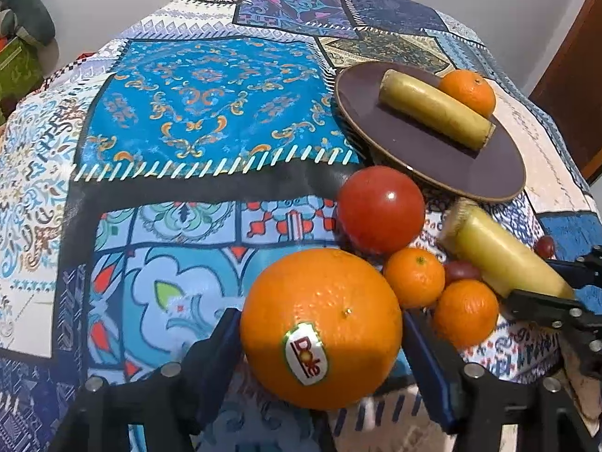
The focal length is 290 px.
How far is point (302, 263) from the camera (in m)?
0.105
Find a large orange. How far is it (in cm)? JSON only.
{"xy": [321, 322], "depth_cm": 9.0}
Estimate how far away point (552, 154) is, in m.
0.301
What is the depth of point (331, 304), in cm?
9.4
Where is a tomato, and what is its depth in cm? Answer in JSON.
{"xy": [381, 205], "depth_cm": 14.1}
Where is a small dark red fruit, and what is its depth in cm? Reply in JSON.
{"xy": [546, 245], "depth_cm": 18.6}
